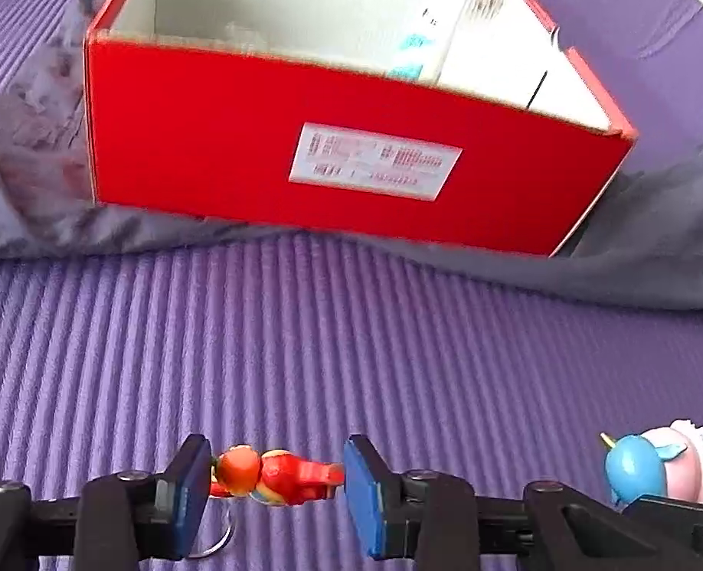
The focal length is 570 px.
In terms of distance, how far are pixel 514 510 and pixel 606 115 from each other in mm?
281

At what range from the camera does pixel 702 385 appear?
1.106 ft

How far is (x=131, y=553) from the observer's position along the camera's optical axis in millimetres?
69

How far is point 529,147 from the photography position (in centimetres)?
28.5

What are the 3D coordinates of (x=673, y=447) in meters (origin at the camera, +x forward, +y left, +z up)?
(0.174, -0.116, -0.055)

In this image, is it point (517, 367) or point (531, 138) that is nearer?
point (531, 138)

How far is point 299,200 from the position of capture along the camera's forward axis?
30.5 centimetres

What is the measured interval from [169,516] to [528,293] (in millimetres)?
297

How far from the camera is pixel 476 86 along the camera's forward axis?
18.95 inches

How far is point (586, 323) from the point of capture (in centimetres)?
34.3

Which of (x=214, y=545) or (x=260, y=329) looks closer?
(x=214, y=545)

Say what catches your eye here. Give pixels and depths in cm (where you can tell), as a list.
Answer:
- red keychain [274,475]: 13.9 cm
- metal ring [219,544]
- purple mat [129,353]: 25.0 cm
- red box [322,160]: 28.3 cm

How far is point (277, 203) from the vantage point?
0.305 m

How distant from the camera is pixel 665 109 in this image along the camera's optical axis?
2.146 feet

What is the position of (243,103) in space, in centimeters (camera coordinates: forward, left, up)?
(24.9, 4.7, 8.3)

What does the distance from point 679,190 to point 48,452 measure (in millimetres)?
452

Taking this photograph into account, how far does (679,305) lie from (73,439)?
0.384m

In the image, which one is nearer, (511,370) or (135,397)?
(135,397)
